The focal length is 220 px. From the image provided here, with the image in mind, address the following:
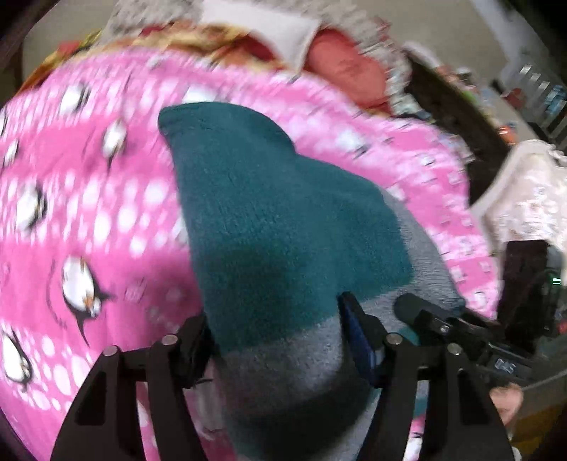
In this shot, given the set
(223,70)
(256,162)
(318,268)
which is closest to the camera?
(318,268)

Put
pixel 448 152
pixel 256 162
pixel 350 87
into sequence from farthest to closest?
pixel 350 87, pixel 448 152, pixel 256 162

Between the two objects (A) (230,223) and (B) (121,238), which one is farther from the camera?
(B) (121,238)

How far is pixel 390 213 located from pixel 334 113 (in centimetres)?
35.4

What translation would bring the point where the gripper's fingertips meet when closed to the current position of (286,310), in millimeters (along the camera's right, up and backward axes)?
(2, 5, 43)

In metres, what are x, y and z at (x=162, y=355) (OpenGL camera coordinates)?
(-0.043, -0.042, -0.061)

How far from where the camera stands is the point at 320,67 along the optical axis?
0.579 metres

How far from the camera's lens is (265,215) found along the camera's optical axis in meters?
0.104

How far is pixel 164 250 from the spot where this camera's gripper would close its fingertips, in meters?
0.085

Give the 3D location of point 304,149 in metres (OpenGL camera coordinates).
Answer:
(0.025, 0.099, -0.228)

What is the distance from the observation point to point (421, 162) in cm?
45.6

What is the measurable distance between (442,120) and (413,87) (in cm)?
28.1

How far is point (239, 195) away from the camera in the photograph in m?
0.107

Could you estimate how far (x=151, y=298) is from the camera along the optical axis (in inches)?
4.66

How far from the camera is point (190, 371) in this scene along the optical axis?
0.062 meters

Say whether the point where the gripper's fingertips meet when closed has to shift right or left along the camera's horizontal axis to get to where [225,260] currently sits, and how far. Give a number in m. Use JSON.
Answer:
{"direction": "left", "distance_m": 0.025}

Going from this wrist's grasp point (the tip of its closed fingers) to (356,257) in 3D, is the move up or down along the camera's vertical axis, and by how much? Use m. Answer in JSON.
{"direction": "up", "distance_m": 0.023}

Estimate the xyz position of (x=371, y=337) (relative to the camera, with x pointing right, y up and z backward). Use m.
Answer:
(0.035, -0.039, -0.074)

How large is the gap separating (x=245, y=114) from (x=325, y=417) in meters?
0.194

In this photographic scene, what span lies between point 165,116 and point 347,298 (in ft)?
0.618

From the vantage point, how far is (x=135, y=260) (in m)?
0.125

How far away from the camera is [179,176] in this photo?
0.399ft

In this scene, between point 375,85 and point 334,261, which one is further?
point 375,85

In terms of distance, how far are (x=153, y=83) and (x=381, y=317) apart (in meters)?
0.301

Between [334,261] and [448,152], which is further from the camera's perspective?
[448,152]

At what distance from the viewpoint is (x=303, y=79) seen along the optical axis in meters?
0.379

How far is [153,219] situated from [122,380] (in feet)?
0.388
